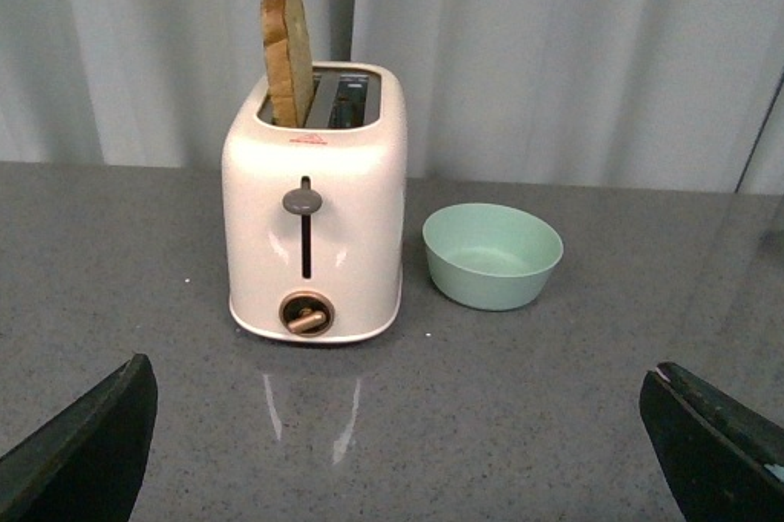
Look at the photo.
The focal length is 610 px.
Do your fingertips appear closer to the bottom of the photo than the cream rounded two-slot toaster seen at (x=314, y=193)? Yes.
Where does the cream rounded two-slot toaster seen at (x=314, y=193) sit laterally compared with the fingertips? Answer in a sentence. The left/right gap between the gripper fingers and the cream rounded two-slot toaster seen at (x=314, y=193) measures 0.023 m to the left.
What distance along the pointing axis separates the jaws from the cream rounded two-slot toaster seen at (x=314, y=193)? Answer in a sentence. Looking down the gripper's axis, the fingertips are behind the cream rounded two-slot toaster seen at (x=314, y=193) by 0.265 m.
